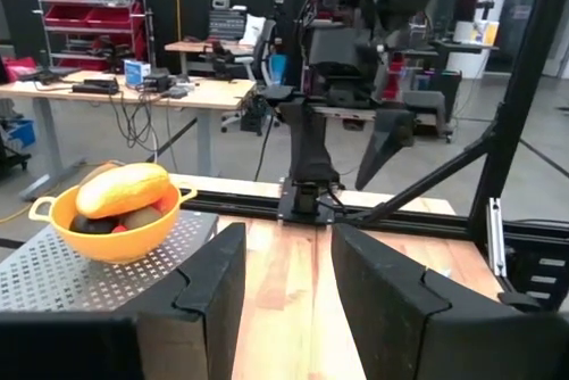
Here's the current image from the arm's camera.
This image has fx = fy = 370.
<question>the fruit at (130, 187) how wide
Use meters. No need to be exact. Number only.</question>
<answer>0.05</answer>
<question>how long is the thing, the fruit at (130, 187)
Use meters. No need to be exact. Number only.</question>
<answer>0.11</answer>
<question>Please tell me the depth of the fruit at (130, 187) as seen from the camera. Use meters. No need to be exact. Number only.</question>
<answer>0.42</answer>
